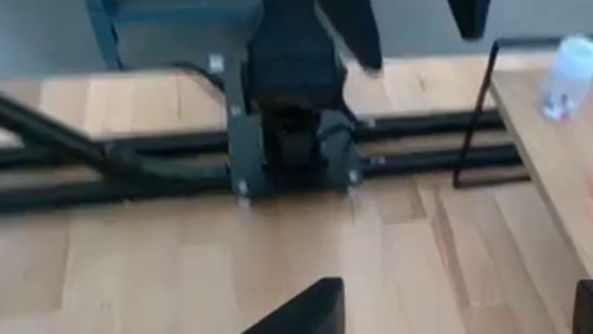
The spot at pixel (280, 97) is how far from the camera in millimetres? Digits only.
511

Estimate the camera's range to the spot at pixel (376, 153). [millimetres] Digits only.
620

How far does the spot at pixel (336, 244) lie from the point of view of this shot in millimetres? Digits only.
555

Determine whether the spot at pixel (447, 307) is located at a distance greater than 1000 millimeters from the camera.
no

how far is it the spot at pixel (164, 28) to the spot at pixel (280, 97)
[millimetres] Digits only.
1783

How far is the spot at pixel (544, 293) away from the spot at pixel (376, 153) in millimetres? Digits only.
226

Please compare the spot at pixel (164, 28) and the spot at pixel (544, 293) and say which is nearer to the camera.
spot at pixel (544, 293)

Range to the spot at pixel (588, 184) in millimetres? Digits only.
405

